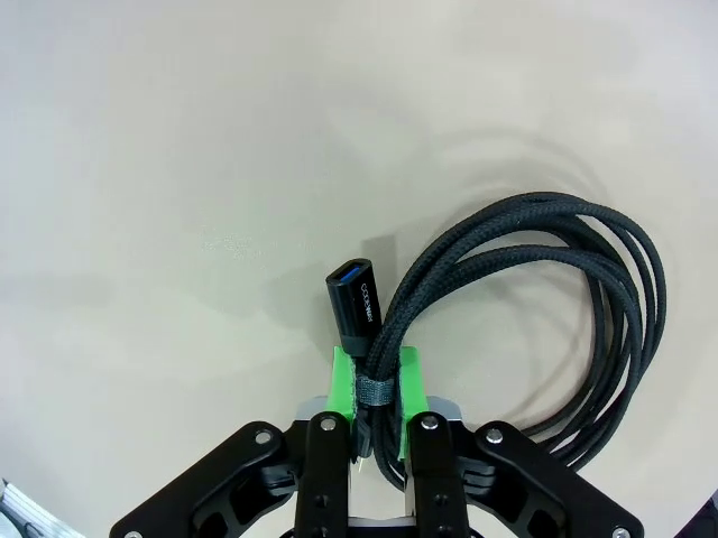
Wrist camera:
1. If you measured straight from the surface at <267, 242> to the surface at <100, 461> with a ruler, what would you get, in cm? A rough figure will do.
17cm.
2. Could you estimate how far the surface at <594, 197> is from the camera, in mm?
144mm.
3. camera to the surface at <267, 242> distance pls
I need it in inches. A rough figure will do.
6in.
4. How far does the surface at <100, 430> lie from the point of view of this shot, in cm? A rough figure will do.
18cm.
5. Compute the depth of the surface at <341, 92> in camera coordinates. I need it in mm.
135mm.
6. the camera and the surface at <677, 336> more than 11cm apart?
Yes.
